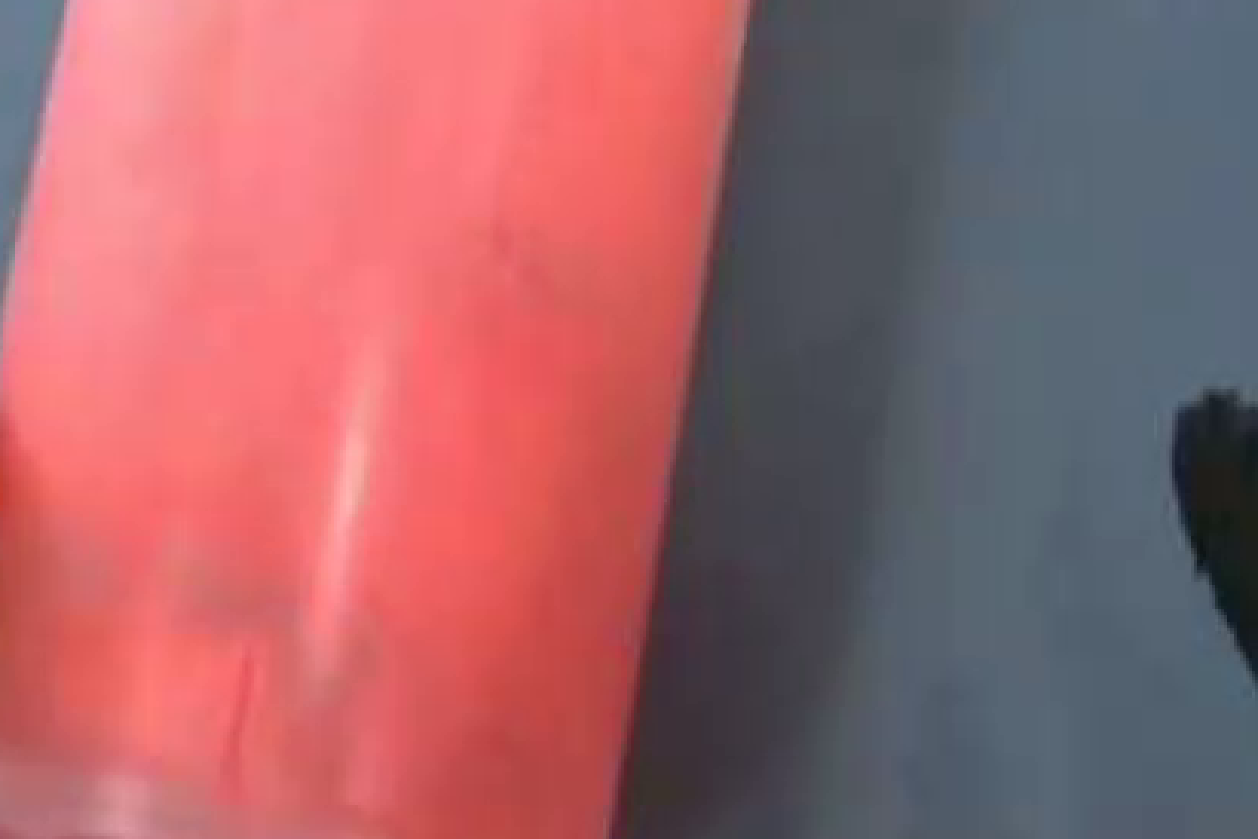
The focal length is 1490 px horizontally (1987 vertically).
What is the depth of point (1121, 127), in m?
0.159
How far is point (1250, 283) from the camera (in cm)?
14.9
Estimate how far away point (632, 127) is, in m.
0.126
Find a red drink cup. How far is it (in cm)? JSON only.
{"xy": [267, 274], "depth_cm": 11.5}
